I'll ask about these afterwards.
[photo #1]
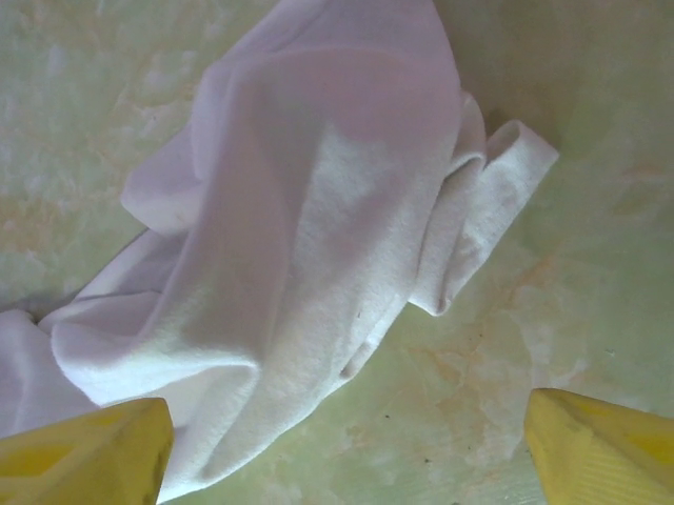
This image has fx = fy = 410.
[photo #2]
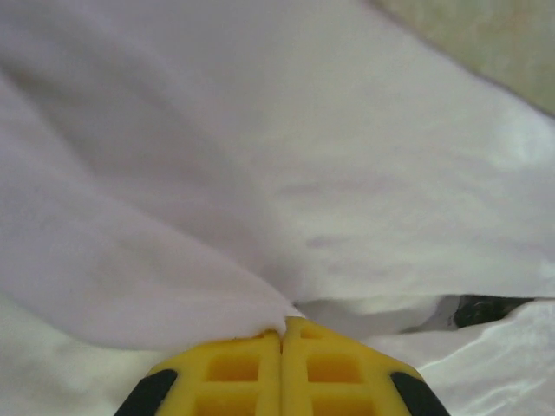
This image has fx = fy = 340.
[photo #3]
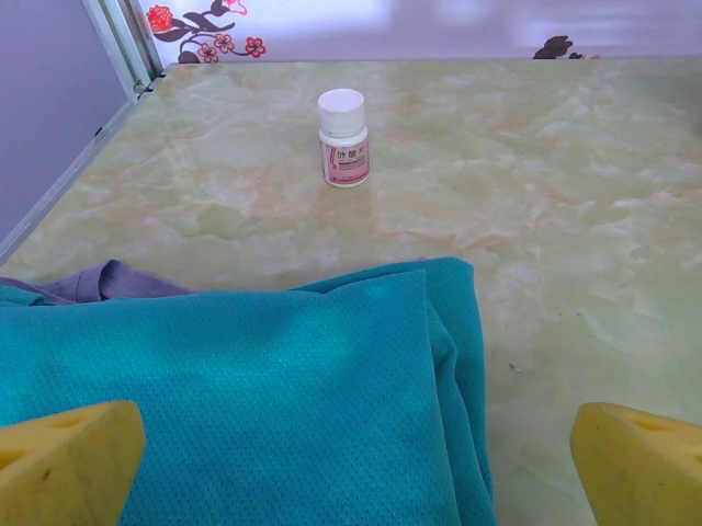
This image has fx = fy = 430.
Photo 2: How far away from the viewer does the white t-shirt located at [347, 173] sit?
165mm

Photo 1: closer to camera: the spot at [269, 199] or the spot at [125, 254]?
the spot at [269, 199]

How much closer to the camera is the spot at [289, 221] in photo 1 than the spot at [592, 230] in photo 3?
108mm

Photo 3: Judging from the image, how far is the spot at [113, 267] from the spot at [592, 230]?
252mm

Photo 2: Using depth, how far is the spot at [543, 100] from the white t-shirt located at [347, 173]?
172mm

